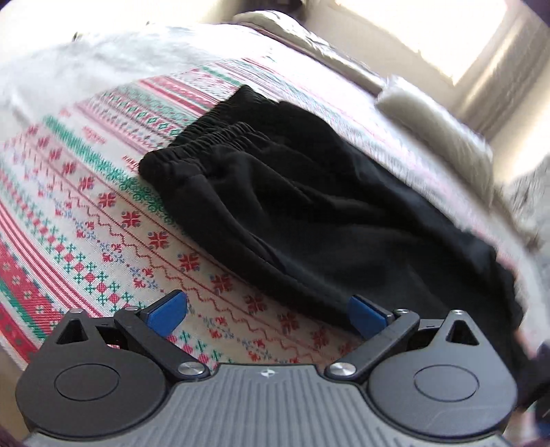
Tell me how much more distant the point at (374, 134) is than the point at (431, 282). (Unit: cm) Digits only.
25.8
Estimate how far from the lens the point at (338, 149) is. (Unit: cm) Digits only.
27.7
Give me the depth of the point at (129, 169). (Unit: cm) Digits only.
20.3
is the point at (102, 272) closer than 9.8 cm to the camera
No.
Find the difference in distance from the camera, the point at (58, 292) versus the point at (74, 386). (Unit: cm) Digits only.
8.1
